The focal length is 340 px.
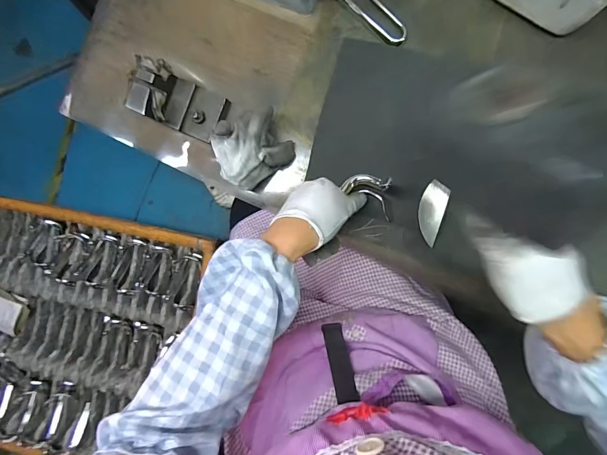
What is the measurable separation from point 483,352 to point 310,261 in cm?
26.9

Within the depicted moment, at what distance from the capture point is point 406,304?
46.8cm

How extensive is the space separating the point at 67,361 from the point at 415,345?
0.771 metres

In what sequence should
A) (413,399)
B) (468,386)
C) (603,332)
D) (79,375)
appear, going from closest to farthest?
1. (603,332)
2. (413,399)
3. (468,386)
4. (79,375)

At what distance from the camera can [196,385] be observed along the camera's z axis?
12.22 inches

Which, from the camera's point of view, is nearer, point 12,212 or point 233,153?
point 233,153

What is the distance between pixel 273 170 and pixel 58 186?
1.277 m

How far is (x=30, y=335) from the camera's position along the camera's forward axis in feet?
2.628

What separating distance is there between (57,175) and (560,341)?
5.285ft

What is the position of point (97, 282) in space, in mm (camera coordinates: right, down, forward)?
(-456, 121, 764)

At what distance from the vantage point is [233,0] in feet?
1.518

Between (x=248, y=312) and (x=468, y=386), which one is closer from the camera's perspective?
(x=248, y=312)

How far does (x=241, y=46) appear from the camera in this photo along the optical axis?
45.2 cm

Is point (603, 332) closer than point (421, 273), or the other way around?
point (603, 332)

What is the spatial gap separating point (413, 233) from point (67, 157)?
4.645 feet

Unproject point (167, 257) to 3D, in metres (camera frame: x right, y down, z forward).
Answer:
(-0.300, 0.066, 0.761)

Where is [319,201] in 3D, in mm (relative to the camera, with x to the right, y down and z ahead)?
(17, -27, 359)

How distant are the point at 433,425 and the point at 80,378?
2.616 feet

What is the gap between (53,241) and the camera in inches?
31.39

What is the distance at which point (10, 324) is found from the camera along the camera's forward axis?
0.797 m

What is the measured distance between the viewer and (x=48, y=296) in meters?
0.775

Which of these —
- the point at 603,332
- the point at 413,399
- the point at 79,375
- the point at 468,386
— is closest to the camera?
the point at 603,332

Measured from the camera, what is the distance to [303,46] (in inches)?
17.61
